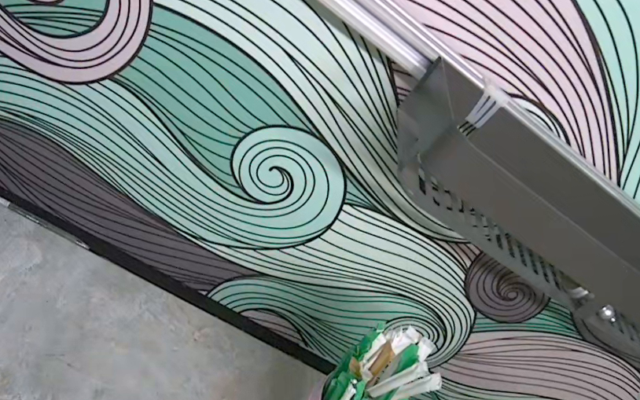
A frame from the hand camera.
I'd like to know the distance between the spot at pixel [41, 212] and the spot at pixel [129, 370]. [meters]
0.219
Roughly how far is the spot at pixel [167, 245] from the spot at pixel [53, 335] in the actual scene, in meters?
0.177
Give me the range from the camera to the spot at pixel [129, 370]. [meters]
0.540
